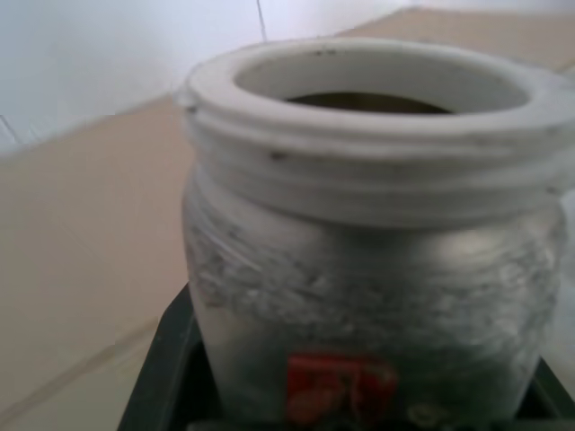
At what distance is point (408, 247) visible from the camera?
72 millimetres

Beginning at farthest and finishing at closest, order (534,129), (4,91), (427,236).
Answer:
(4,91) → (534,129) → (427,236)

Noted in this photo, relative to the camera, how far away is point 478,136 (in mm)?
97

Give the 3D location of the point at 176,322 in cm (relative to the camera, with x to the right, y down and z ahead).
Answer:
(-2.1, 2.0, 6.7)

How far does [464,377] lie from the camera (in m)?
0.055

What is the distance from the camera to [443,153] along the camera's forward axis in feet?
0.298

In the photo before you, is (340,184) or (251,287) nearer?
(251,287)

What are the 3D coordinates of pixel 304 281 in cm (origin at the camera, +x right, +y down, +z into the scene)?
(0.3, 1.2, 6.7)

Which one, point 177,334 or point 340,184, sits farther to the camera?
point 340,184

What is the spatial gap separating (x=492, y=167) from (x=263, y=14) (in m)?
0.525

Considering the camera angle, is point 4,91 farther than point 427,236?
Yes

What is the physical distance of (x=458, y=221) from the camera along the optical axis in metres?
0.097

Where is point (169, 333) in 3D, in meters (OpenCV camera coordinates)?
(-0.022, 0.021, 0.064)

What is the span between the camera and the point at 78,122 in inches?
17.55

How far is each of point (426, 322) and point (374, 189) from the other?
3.7 centimetres

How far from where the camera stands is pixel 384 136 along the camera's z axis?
8.7cm

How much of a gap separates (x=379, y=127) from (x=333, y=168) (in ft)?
0.052

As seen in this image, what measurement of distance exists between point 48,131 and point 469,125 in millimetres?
487

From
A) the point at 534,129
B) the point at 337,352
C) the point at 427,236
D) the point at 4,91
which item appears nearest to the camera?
the point at 337,352

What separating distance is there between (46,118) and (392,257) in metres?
0.491

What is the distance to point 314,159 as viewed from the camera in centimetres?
8.7

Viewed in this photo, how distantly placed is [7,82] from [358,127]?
1.531ft

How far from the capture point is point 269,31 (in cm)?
54.7
